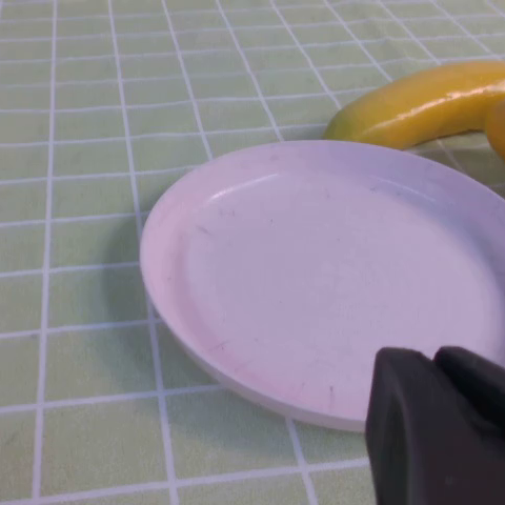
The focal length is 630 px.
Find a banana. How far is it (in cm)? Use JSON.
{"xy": [444, 100], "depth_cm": 38.7}
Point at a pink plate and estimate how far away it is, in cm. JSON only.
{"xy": [295, 258], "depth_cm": 32.0}
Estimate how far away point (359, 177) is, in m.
0.37
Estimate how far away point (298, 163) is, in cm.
36.9
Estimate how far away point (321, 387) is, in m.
0.26
